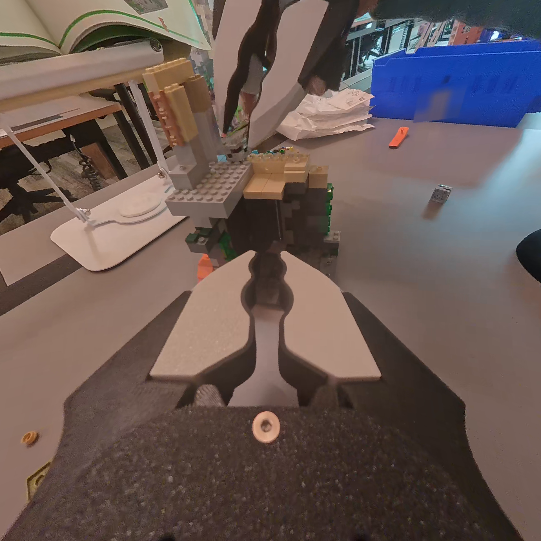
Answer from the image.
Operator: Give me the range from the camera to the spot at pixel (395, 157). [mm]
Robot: Around 378 mm
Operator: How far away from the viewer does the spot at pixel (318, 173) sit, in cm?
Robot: Around 19.0 cm
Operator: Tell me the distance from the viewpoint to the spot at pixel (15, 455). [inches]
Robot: Around 6.0 in
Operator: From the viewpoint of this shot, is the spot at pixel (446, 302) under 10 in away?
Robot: Yes
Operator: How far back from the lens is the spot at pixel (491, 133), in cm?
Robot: Around 39.6 cm
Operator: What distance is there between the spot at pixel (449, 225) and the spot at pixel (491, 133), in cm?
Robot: Around 30.1 cm
